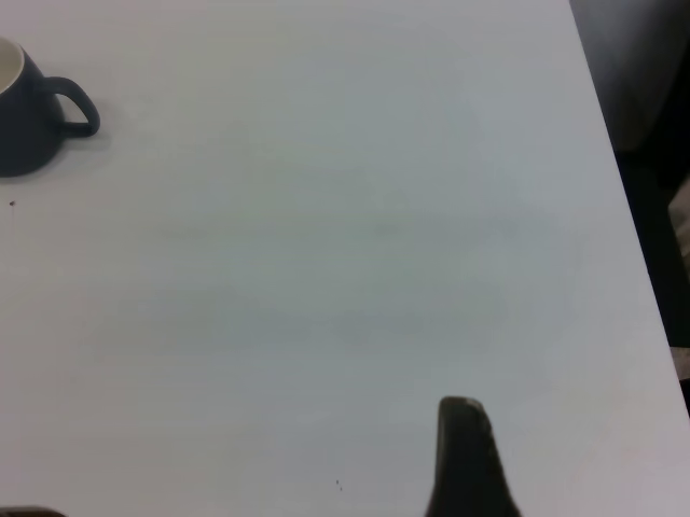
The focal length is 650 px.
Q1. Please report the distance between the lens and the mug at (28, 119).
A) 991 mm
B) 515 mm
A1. B)

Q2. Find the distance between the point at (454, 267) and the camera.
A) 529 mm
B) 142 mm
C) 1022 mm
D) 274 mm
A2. A)

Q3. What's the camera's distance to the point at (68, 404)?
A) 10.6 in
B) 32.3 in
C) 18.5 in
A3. C)

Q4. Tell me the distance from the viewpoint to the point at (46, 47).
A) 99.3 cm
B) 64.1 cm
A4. B)

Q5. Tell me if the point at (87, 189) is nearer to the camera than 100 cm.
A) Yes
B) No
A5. A)

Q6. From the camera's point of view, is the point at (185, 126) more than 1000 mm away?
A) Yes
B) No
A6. B)

